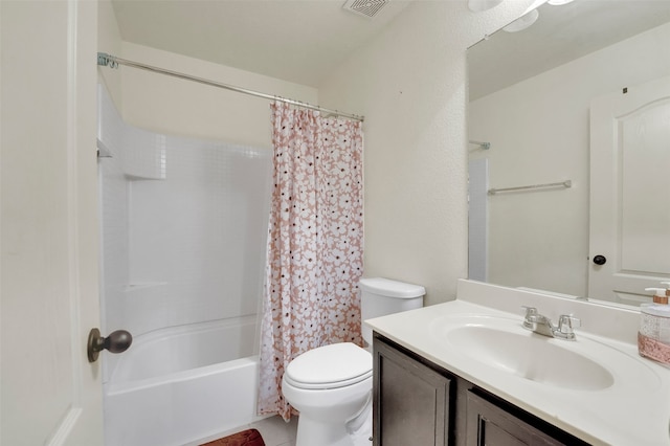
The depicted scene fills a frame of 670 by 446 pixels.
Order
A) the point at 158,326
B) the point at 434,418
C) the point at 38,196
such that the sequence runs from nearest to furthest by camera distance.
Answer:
the point at 38,196
the point at 434,418
the point at 158,326

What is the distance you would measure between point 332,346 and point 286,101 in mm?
1473

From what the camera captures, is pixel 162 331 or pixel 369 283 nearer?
pixel 369 283

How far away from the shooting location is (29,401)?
0.34m

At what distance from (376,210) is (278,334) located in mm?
1012

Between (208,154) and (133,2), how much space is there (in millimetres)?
985

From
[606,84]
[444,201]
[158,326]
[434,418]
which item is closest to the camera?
[434,418]

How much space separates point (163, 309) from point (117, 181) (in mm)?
977

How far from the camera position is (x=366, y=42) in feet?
6.37

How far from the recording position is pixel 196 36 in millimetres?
1932

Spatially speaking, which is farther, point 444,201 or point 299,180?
point 299,180

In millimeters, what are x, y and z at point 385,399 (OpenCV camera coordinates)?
(170, 592, 932)

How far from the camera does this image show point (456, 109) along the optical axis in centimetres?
136

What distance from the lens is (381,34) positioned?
182 centimetres

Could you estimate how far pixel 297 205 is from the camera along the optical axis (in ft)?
5.58

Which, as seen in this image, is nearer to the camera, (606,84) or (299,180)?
(606,84)

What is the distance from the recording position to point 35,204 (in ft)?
1.23

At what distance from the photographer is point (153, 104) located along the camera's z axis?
2.12 m

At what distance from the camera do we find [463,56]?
133cm

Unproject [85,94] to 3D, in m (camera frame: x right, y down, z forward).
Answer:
(-0.49, -0.25, 0.55)

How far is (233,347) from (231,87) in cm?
194

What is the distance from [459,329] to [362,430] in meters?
0.85

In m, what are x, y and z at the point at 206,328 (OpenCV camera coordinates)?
(-1.02, 0.84, 2.21)
